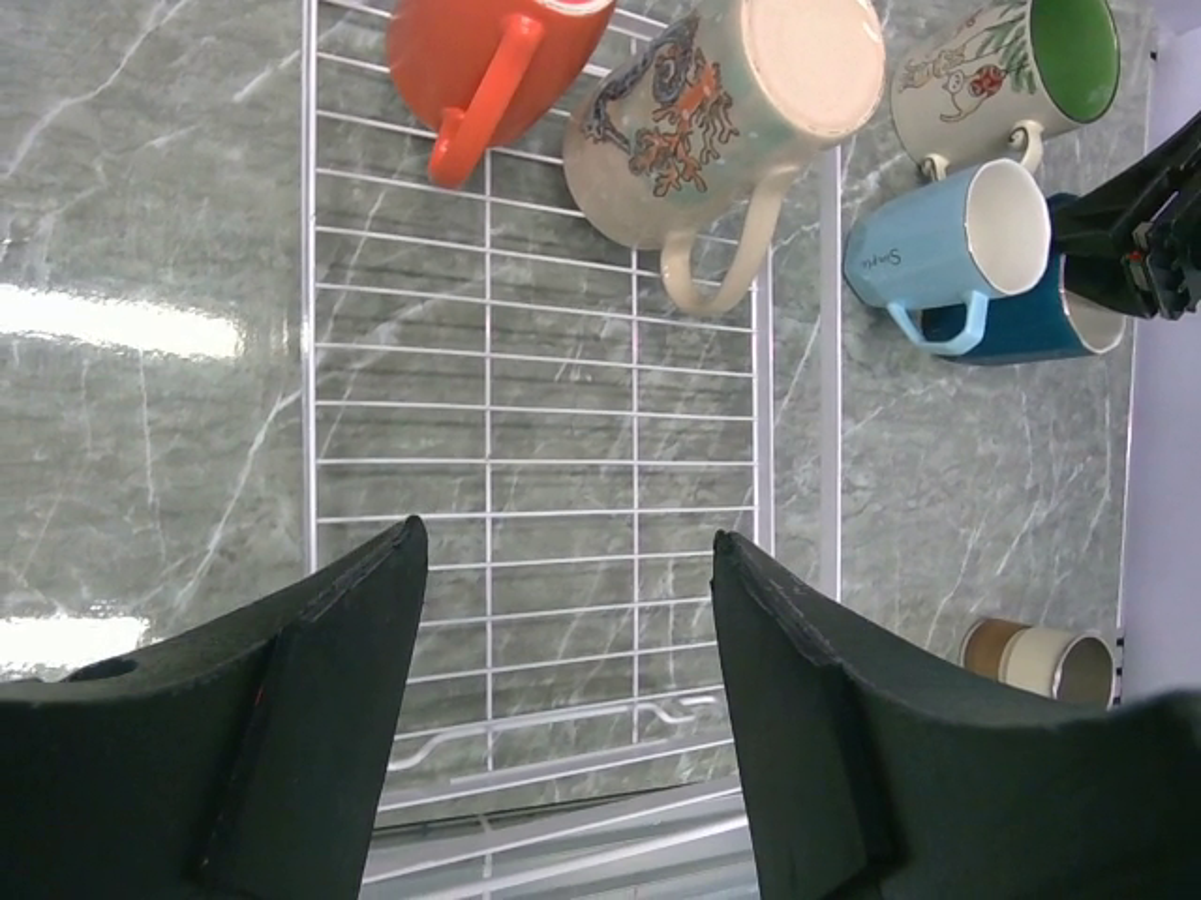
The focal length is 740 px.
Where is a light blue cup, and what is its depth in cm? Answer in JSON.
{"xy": [961, 242], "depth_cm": 43.2}
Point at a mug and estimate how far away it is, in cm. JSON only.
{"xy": [747, 85], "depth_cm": 27.2}
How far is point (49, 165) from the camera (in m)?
0.319
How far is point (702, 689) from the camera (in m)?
0.481
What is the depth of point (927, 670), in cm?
8.0
